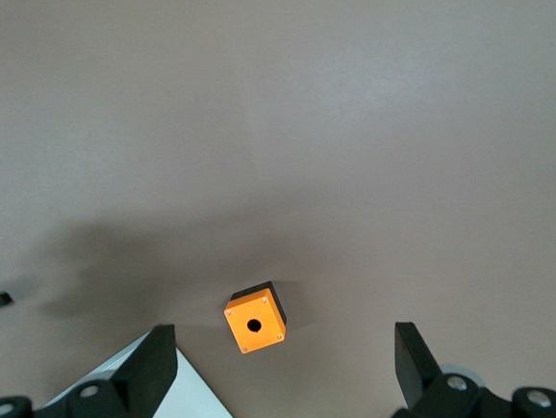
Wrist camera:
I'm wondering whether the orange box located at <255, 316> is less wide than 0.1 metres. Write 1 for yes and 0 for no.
1
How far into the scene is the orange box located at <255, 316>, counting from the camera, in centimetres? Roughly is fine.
57
